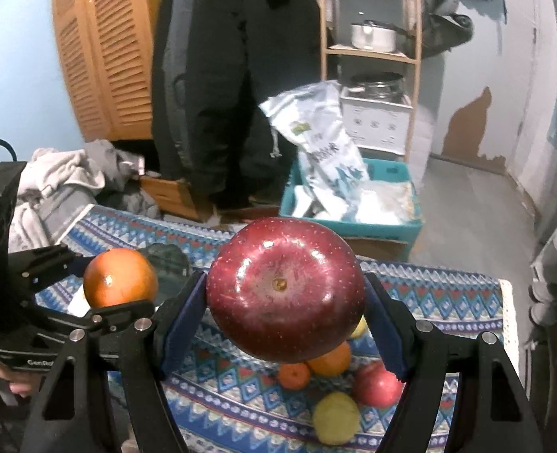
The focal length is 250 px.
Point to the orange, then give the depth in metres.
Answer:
[120,278], 0.147 metres

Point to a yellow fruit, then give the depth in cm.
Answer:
[336,418], 22.5 cm

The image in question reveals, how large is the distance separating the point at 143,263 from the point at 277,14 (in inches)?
28.84

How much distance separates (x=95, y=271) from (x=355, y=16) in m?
1.051

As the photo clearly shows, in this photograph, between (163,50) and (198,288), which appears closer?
(198,288)

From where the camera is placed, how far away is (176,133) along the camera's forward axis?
66.3 cm

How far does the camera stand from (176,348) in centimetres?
7.6

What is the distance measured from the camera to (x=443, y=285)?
1.222 feet

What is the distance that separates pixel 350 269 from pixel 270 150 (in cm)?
61.4

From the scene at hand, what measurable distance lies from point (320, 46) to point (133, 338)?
0.851m

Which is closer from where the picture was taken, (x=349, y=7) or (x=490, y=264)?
(x=349, y=7)

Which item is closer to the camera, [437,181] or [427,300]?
[427,300]

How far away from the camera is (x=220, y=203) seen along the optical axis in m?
1.019

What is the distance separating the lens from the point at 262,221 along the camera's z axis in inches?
4.42

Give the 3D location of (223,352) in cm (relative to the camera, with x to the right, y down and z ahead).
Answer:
(-8.7, 19.9, 34.5)

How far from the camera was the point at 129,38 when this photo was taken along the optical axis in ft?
1.758

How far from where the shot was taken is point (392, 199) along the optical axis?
54.8 cm

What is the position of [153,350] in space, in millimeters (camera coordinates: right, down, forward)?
(-42, 42, 68)

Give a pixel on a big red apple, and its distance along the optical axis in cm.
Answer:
[286, 290], 9.4 cm

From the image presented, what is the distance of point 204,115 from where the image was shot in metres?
0.556
